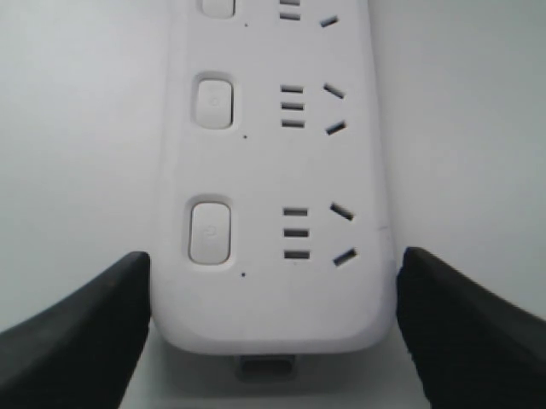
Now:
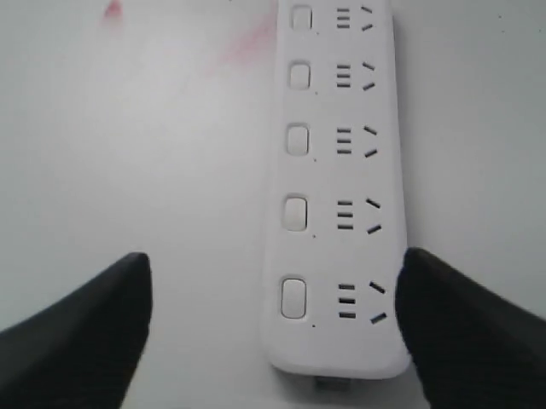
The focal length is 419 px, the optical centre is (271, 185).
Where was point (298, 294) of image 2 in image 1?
[218, 226]
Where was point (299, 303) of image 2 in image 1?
[220, 240]
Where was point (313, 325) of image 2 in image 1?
[243, 274]
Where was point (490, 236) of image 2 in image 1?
[475, 154]
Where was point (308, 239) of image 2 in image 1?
[236, 140]
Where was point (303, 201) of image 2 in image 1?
[228, 83]
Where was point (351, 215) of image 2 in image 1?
[303, 106]
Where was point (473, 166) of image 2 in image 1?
[453, 65]
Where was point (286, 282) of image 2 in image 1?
[197, 207]
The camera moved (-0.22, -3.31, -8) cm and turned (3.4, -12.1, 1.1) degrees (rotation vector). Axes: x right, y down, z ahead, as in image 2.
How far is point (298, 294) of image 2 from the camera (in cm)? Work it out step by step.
Match in image 1: (218, 226)
Lens distortion: small
With the camera's turn undone = (218, 226) rotated by (-3.4, 12.1, -1.1) degrees = (308, 251)
Shift in y = 251 - 294 = -43 px
Pixels from centre = 251 - 185 = 66 px
Depth = (focal length * move down - pixels from centre * move ahead) / shift = (419 * (-3.31) - 66 * (-8)) / (-43) = (-1386.89 - (-528)) / (-43) = -858.89 / (-43) = 20.0 cm
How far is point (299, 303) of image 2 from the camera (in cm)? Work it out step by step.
Match in image 1: (220, 240)
Lens distortion: small
With the camera's turn undone = (220, 240) rotated by (-3.4, 12.1, -1.1) degrees = (310, 266)
Shift in y = 266 - 303 = -37 px
Pixels from centre = 266 - 185 = 81 px
Depth = (focal length * move down - pixels from centre * move ahead) / shift = (419 * (-3.31) - 81 * (-8)) / (-37) = (-1386.89 - (-648)) / (-37) = -738.89 / (-37) = 20.0 cm
